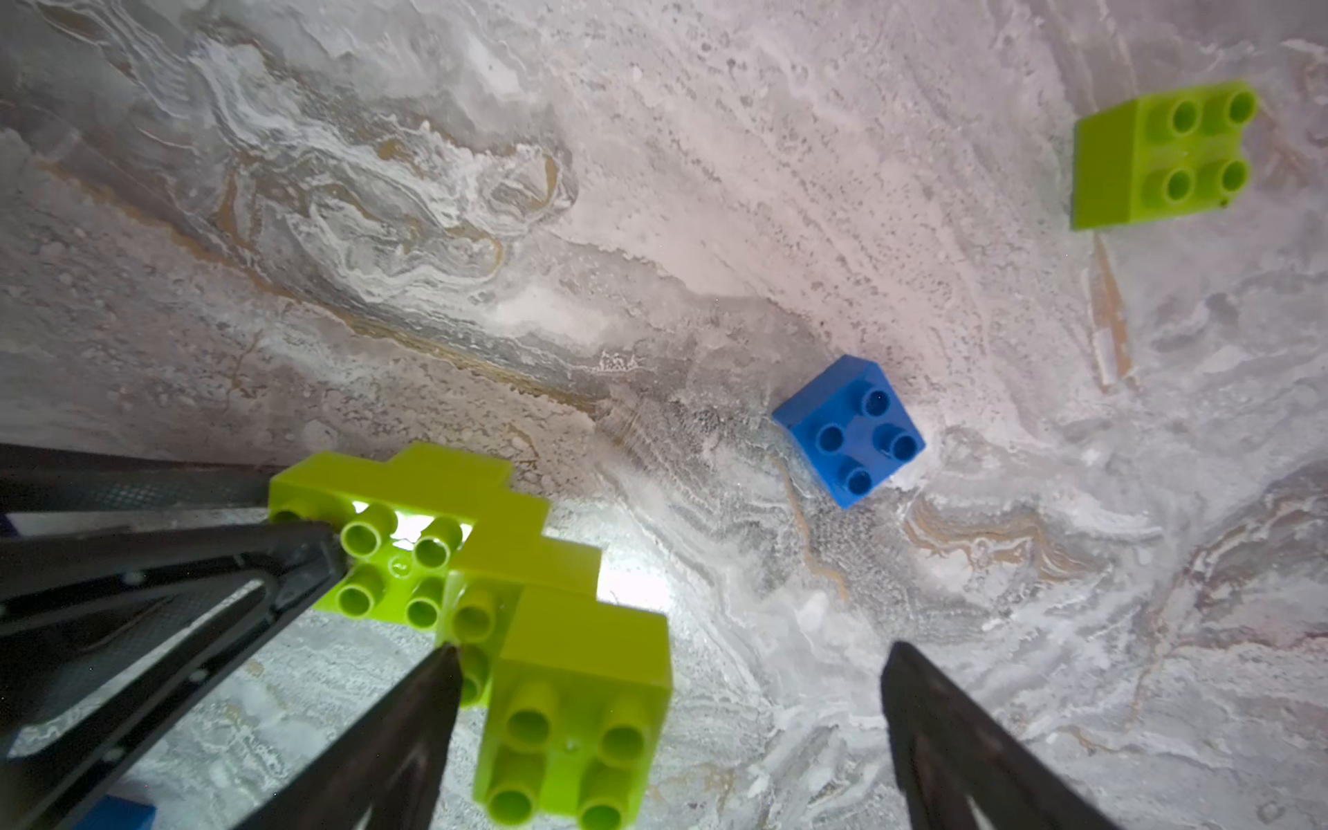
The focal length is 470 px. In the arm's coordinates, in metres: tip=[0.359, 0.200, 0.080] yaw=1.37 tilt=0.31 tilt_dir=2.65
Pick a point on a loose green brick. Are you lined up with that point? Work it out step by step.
Loose green brick: pixel (1163, 153)
Going straight down, the gripper lands at: (667, 671)
Offset right in the picture ~ 0.143 m
Offset up in the picture ~ 0.110 m
Picture right, in the arm's axes = (cos(yaw), sin(yaw)) = (cos(1.37), sin(1.37)) = (0.199, 0.980)
Picture up, in the arm's axes = (-sin(yaw), cos(yaw)) = (-0.980, 0.199)
Move = offset right * picture right + offset up * picture up = 0.143 * (0.199, 0.980) + 0.110 * (-0.980, 0.199) = (-0.079, 0.162) m
New position = tip + move = (0.359, 0.200) + (-0.079, 0.162) = (0.280, 0.362) m
Distance to move = sqrt((-0.079)**2 + 0.162**2) = 0.180 m
Lined up (within 0.02 m)? 0.180 >= 0.02, so no
